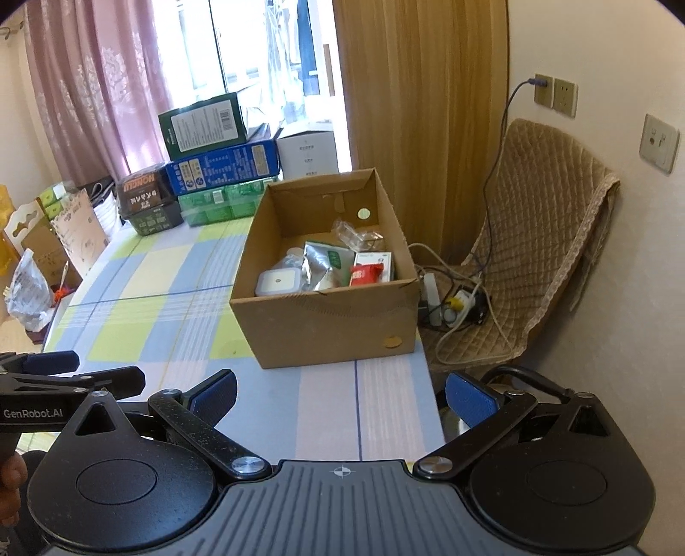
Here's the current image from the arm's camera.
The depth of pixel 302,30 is 158.5 centimetres.
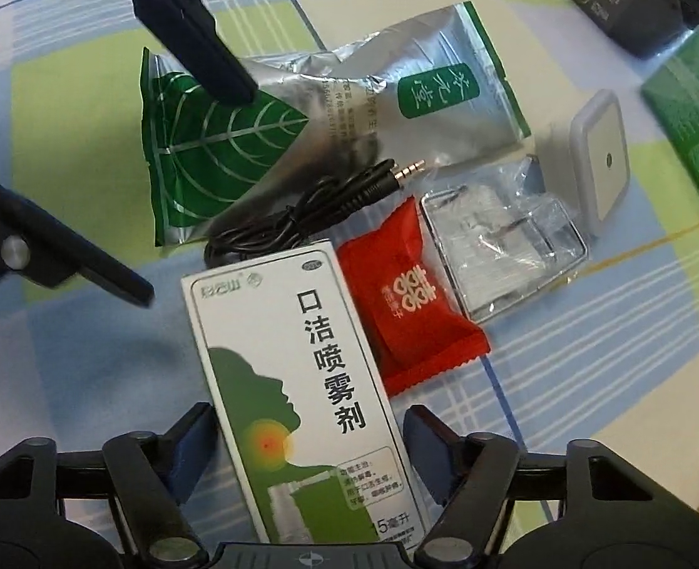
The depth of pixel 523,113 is 25.0 centimetres.
